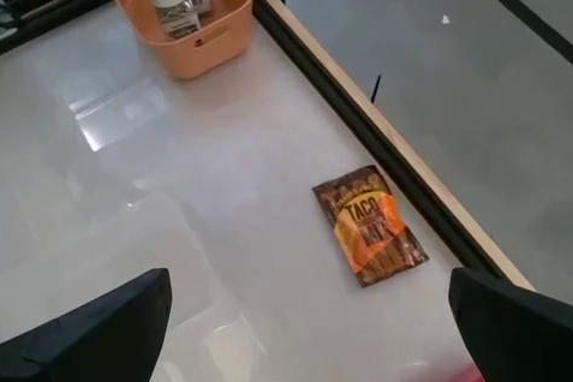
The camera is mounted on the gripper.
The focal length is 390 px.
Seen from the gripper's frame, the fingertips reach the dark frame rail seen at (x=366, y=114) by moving 9.4cm right, 0.6cm up and 37.5cm forward.
